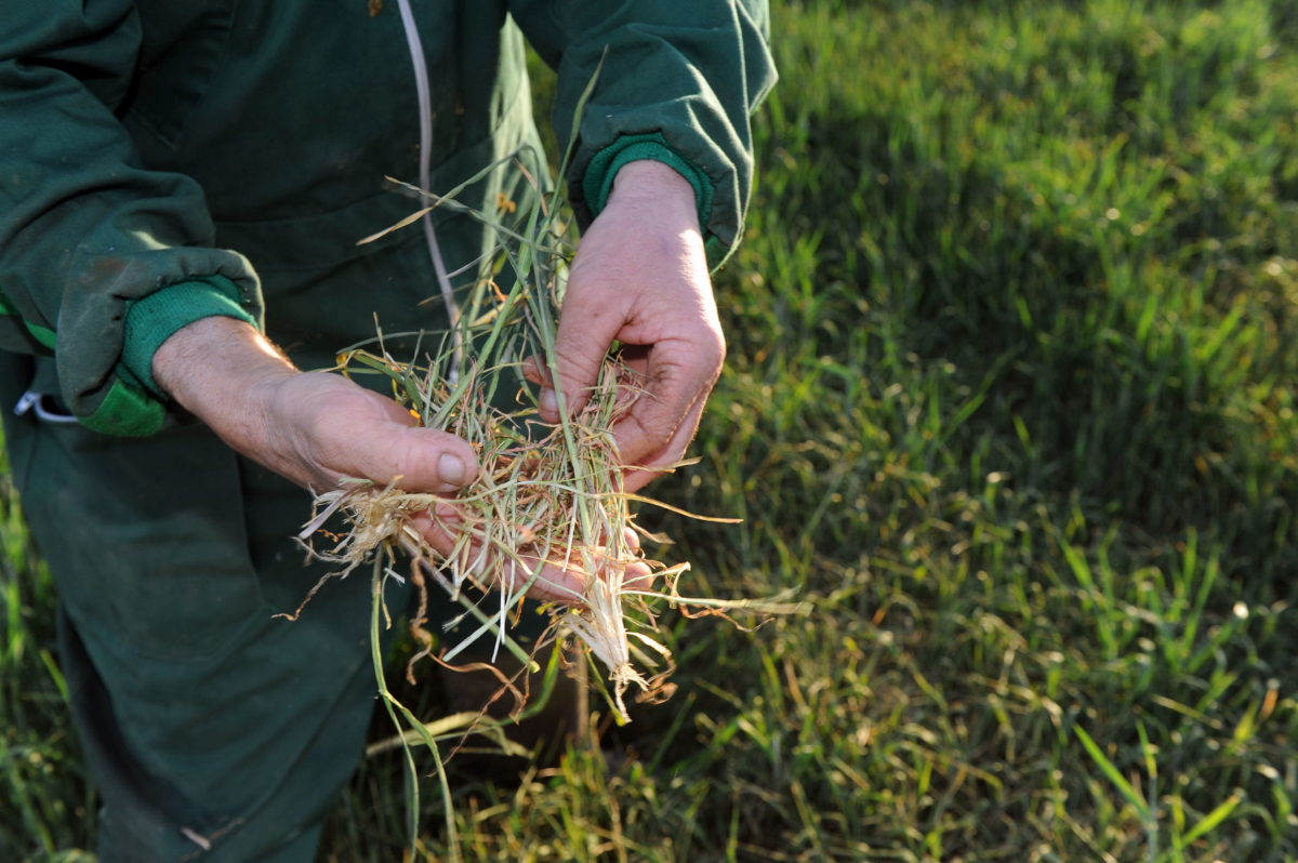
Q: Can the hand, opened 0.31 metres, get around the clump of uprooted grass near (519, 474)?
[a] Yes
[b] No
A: [a] Yes
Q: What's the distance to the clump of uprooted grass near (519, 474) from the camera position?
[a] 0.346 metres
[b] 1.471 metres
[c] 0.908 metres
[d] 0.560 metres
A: [c] 0.908 metres
